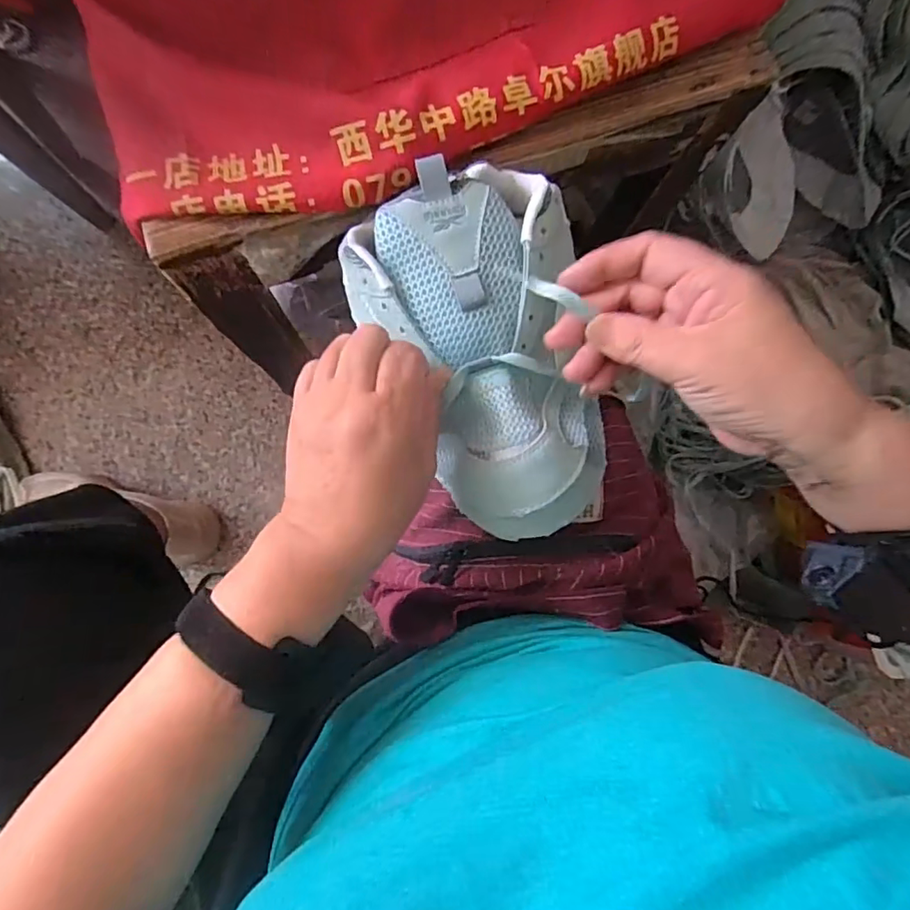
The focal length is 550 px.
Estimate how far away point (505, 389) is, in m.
0.29
